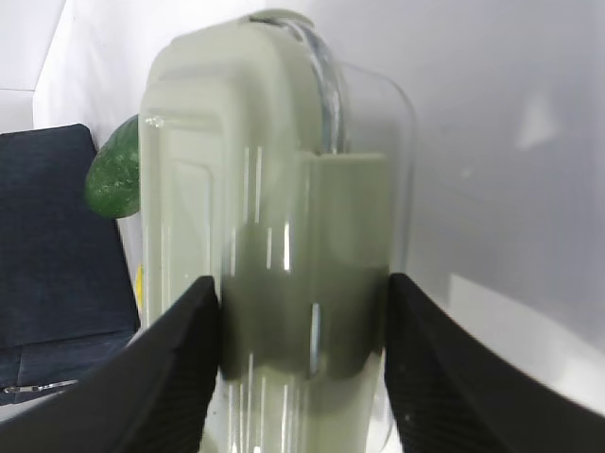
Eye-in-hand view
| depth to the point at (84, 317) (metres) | 0.37 |
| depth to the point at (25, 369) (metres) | 0.36 |
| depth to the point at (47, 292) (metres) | 0.36 |
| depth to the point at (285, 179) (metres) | 0.08 |
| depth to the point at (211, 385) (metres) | 0.11 |
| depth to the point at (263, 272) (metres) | 0.09 |
